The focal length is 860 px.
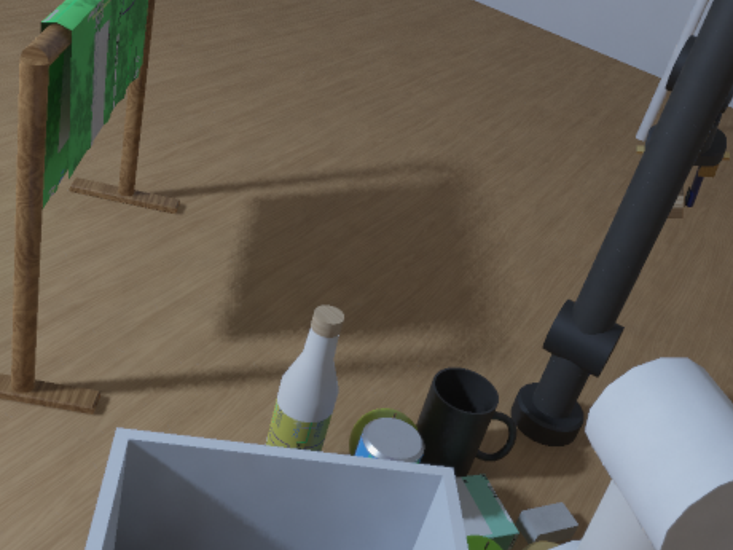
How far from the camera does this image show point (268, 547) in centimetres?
82.1

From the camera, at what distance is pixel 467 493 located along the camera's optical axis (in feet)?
3.17

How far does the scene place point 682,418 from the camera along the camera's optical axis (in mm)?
505

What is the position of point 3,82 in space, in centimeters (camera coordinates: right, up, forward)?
(-65.1, 34.7, 159.3)

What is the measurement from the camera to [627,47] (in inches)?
109.27

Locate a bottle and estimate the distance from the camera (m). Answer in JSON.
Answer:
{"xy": [309, 388], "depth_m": 0.861}

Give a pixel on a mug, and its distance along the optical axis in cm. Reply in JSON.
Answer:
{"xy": [458, 428], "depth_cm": 96.8}

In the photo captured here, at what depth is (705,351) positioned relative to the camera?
4.608 ft

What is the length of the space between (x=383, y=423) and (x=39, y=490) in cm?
34.9

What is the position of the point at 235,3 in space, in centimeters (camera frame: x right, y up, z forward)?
(-34.3, 71.1, 228.4)

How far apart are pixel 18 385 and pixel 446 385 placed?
48.0 centimetres

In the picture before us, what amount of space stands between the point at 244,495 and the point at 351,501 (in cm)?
9.7

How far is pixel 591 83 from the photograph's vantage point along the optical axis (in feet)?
8.23

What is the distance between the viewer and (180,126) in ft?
5.31

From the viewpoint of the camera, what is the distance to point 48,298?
1124 millimetres

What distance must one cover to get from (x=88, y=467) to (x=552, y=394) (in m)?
0.56

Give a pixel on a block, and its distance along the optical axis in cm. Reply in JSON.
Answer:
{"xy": [547, 523], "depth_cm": 96.5}
